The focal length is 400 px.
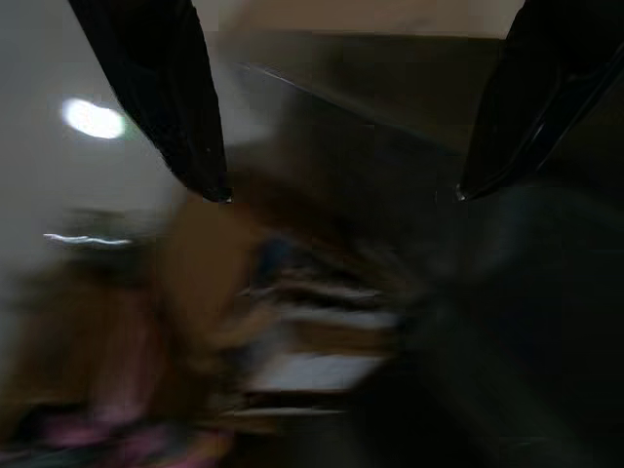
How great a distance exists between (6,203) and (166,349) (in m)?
0.46

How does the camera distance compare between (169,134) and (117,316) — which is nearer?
(169,134)

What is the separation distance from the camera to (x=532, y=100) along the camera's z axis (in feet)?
0.25

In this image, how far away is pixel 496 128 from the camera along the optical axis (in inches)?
3.50

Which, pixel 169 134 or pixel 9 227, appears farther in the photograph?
pixel 9 227

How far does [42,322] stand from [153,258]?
10.49 inches

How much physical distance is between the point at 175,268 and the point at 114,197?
25.5cm

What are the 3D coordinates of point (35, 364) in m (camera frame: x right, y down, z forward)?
(-0.579, 0.282, 0.824)

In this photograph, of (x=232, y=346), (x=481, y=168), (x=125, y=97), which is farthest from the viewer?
(x=232, y=346)

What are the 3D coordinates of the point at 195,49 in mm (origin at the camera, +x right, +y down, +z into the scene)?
(-23, -36, 78)

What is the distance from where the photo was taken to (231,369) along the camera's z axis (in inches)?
31.75

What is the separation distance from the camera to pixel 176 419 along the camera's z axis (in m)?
0.82

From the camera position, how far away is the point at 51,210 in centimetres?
89.4

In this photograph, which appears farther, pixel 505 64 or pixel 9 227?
pixel 9 227

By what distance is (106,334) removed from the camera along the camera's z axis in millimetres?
833

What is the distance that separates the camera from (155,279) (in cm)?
90.9

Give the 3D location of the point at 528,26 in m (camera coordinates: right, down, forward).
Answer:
(0.042, -0.040, 0.077)

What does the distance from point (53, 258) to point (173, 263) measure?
0.35 meters

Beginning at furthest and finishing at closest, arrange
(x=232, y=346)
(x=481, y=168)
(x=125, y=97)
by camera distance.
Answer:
(x=232, y=346) > (x=481, y=168) > (x=125, y=97)

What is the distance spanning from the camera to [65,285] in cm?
92.5

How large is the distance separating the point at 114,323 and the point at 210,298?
220 millimetres

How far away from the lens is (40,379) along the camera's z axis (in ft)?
2.67

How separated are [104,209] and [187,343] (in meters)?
0.40
